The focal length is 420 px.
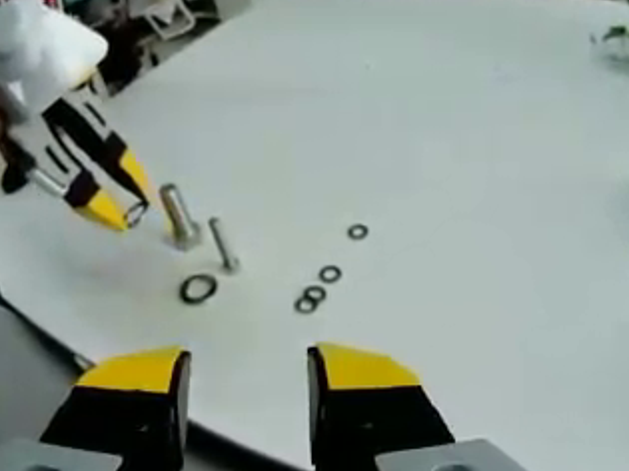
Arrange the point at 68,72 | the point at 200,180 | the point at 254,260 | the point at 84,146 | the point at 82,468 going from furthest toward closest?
1. the point at 200,180
2. the point at 254,260
3. the point at 84,146
4. the point at 68,72
5. the point at 82,468

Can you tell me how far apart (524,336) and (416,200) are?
181 mm

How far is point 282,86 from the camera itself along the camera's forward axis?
25.96 inches

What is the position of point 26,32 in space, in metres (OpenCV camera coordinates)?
(-0.165, -0.115, 0.183)

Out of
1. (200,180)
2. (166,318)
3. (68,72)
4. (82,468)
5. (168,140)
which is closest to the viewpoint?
(82,468)

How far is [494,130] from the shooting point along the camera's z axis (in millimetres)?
484

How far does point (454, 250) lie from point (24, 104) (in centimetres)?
35.7

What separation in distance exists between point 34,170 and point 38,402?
19.4 centimetres

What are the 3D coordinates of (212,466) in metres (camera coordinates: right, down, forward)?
(-0.061, 0.162, 0.256)

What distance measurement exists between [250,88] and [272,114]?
11.9 centimetres

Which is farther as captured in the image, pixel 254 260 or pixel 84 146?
pixel 254 260

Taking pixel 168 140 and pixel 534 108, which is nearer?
pixel 534 108

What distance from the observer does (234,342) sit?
327 millimetres

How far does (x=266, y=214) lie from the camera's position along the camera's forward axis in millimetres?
437

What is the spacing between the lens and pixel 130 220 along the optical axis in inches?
13.79

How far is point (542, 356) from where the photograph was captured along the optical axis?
0.276 metres

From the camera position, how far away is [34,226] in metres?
0.471

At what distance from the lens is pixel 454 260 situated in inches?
14.06

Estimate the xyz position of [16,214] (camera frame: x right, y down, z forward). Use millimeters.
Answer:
(-420, -15, 498)

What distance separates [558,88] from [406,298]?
1.442ft

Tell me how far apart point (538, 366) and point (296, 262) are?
0.227 metres

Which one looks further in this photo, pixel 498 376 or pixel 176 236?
pixel 176 236

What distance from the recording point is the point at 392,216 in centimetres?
40.8
